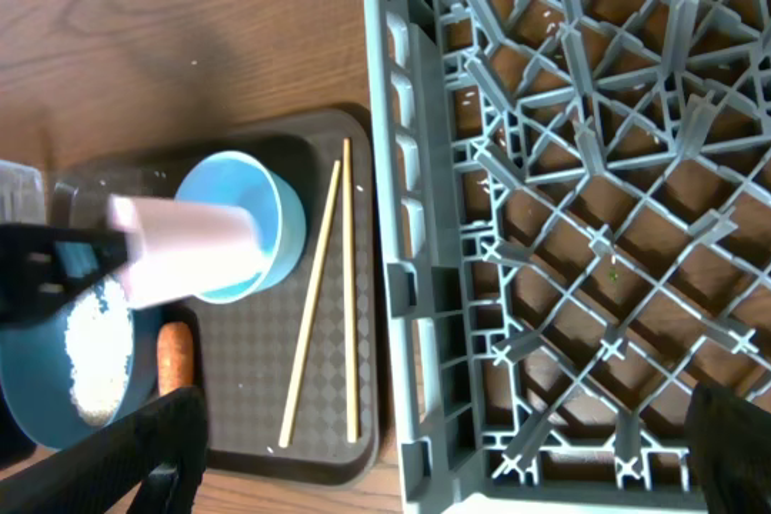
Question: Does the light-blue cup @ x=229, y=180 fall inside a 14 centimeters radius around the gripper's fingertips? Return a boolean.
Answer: False

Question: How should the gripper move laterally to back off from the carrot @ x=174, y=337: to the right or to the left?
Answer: Right.

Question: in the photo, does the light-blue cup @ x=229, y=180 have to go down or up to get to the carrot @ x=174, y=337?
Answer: Down.

